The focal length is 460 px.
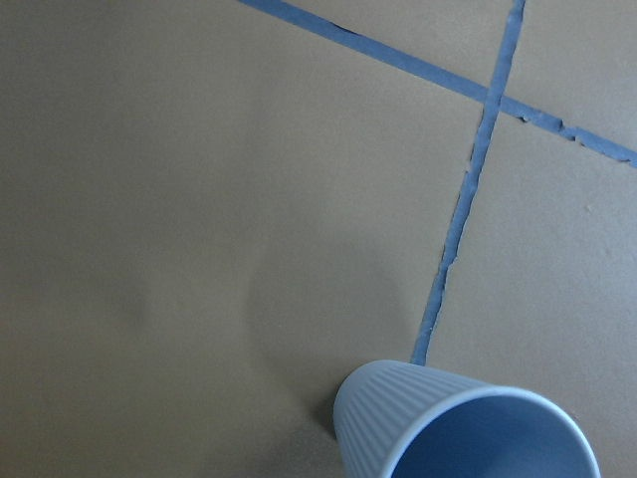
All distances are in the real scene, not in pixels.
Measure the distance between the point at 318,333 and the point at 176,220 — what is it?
0.09 meters

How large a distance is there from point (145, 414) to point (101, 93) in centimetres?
16.0

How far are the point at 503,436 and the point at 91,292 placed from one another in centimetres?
19.9

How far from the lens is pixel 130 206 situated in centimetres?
22.9

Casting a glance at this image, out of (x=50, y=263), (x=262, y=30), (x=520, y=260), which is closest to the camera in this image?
(x=50, y=263)

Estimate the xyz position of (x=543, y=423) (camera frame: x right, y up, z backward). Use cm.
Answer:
(8.0, -6.5, -16.4)

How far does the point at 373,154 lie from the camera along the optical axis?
256 millimetres

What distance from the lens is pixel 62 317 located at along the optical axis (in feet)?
0.72

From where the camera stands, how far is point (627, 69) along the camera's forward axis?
11.52 inches

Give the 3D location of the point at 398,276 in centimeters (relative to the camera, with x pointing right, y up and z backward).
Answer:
(4.4, -1.9, -25.6)

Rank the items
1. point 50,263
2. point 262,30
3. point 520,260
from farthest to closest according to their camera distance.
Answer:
1. point 520,260
2. point 262,30
3. point 50,263

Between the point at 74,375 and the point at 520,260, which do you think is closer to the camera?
the point at 74,375

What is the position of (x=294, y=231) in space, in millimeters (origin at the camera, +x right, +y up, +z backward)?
(-13, 5, -245)

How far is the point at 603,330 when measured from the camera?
28.3 cm

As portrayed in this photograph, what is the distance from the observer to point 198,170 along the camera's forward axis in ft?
0.78

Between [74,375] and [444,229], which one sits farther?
[444,229]

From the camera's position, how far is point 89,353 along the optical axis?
0.22 metres

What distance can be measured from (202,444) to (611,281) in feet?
0.84

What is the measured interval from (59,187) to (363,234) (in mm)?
154

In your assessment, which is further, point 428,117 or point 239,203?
point 428,117

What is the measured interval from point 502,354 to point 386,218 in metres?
0.10

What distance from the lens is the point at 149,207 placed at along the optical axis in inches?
9.08

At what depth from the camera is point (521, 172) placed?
10.80 inches
